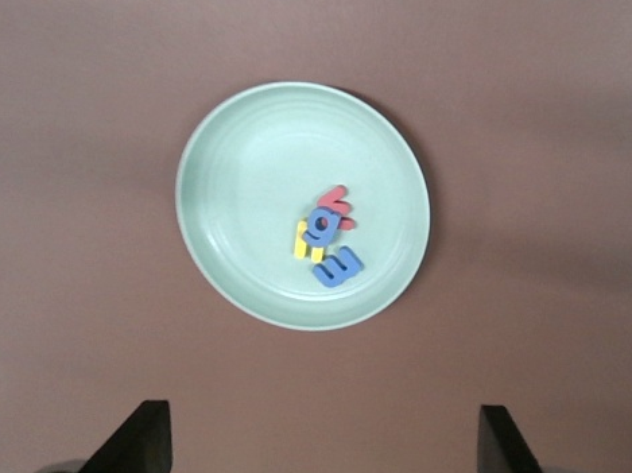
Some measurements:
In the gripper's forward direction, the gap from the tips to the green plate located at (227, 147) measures 26 cm.
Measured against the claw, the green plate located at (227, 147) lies left.
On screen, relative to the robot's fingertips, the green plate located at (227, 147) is higher.
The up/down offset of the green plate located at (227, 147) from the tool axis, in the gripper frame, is 11 cm up.
